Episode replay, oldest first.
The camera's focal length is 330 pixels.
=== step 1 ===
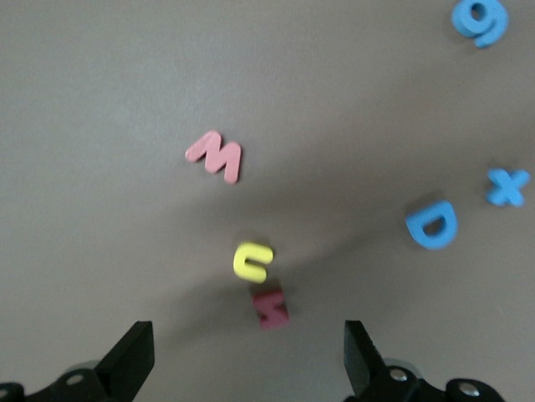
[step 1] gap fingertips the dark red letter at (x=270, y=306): 2 in
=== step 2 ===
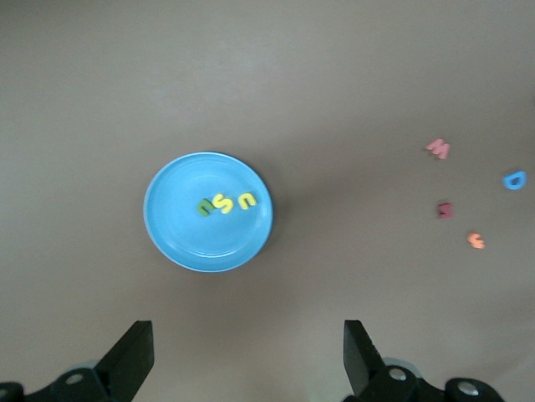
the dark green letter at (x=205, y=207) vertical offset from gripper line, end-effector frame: 1 in up
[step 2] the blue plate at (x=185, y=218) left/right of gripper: left
